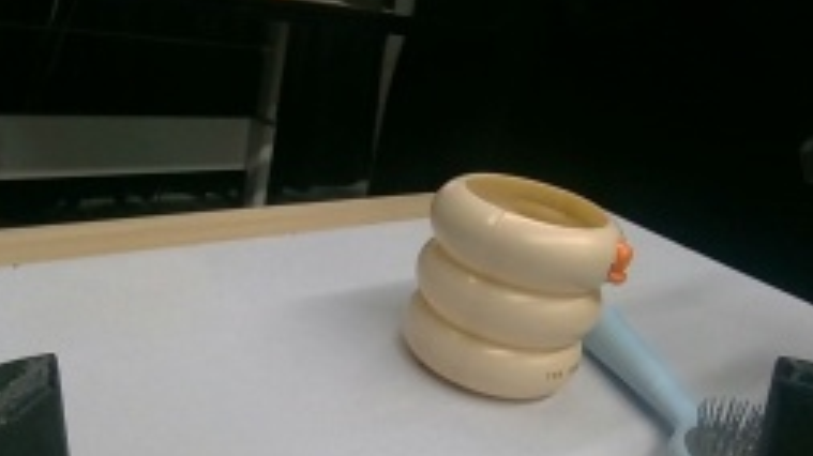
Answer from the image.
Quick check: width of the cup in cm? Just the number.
9.7

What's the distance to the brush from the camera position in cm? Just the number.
33.7

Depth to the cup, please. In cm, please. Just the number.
34.5

